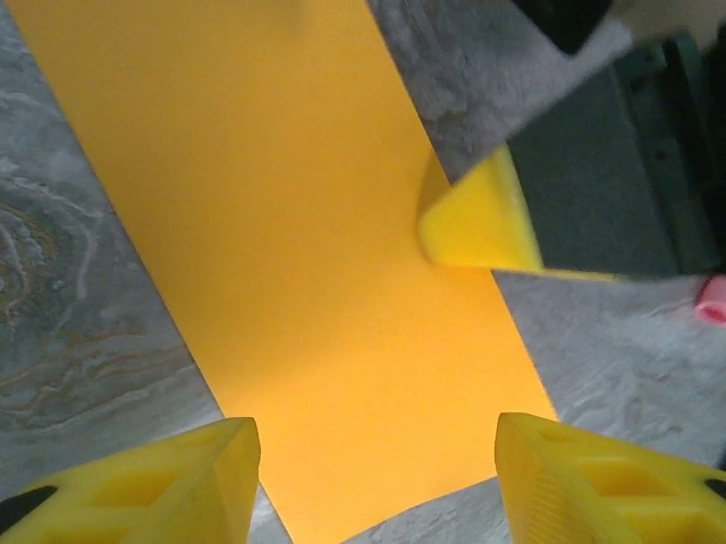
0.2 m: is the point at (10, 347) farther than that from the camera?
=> No
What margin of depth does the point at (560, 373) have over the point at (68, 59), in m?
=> About 0.09 m
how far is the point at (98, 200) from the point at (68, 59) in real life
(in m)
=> About 0.04 m
